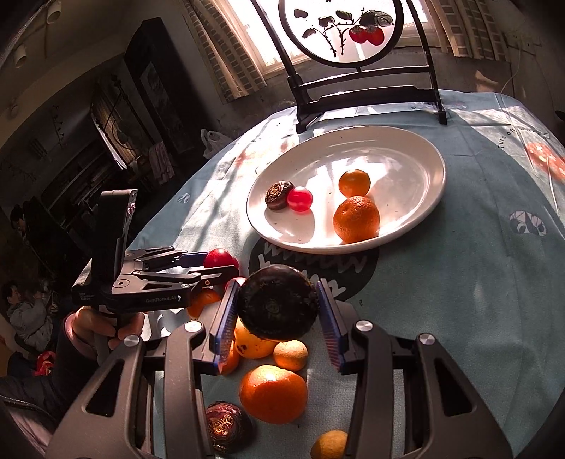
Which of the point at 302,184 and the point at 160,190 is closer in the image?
the point at 302,184

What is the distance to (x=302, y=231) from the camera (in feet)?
0.80

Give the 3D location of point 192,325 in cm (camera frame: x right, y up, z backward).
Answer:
(-3.4, -3.7, -7.4)

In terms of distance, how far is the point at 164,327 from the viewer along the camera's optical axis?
0.22 m

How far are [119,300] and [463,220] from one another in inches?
12.63

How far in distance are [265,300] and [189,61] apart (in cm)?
181.8

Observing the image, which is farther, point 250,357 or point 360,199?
point 360,199

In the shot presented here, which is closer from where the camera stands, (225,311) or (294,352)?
(225,311)

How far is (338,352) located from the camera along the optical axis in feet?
0.22

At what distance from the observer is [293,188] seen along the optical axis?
0.26 meters

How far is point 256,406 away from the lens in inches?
3.87

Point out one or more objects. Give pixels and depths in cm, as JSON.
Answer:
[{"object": "dark round fruit", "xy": [277, 306], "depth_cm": 9.7}]

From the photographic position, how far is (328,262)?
0.687 feet

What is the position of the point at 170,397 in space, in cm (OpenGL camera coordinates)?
(-2.9, -4.5, -4.0)

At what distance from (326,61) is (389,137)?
0.30 m

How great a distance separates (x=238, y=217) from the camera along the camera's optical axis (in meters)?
0.32

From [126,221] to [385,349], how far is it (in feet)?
0.66

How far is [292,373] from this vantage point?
121 mm
